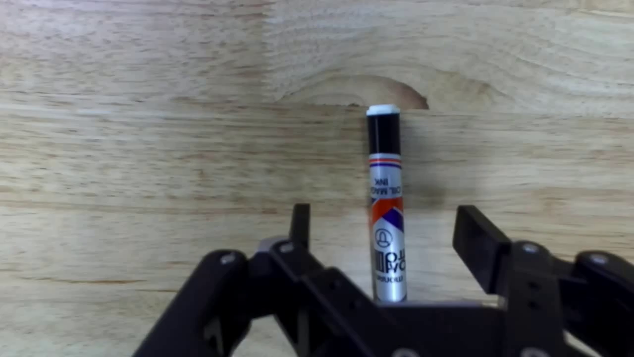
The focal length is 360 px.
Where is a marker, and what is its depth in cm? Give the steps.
Pixel: (384, 114)
Opposite edges: (371, 204), (402, 202)
Size in the image = √((402 - 371)² + (204 - 202)²) = 31 px
Actual size ≈ 1.5 cm
Distance from the camera = focal length × actual size / size in the image = 360 × 1.5 / 31 = 17.4 cm
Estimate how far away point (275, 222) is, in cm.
19.1
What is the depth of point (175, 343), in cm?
8.1
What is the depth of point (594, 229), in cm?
19.3
